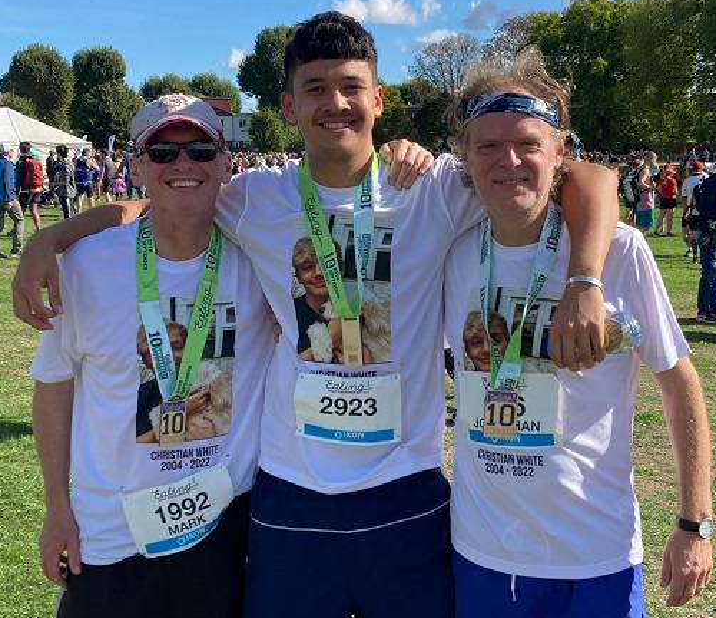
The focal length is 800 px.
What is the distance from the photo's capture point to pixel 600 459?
7.35ft

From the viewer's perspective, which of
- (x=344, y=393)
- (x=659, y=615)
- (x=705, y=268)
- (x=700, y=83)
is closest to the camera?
(x=344, y=393)

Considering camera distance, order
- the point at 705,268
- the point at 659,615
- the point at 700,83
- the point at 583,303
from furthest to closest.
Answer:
1. the point at 700,83
2. the point at 705,268
3. the point at 659,615
4. the point at 583,303

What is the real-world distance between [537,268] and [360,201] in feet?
2.10

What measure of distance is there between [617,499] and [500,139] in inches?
42.2

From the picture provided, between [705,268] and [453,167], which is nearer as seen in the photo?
[453,167]

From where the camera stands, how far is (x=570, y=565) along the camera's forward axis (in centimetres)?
220

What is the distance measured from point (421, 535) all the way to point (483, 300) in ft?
2.53

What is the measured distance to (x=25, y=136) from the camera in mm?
44826

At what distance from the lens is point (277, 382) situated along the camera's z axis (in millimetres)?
2558

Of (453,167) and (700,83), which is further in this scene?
(700,83)

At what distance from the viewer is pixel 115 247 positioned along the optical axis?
2.50 meters

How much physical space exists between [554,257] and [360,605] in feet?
4.05

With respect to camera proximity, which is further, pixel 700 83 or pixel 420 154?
pixel 700 83

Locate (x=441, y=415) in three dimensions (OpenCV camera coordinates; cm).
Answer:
(27, 34, 259)

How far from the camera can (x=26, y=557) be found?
14.2 feet

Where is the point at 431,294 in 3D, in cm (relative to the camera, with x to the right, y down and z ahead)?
(23, -5, 252)

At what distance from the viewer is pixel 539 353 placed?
7.34 feet

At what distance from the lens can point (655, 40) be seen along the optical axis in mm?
44950

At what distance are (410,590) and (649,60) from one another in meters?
48.3

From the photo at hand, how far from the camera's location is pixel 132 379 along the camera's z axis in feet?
8.04

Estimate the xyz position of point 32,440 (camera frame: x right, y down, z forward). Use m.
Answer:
(-2.48, 1.00, 6.07)

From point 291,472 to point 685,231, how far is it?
61.5 ft
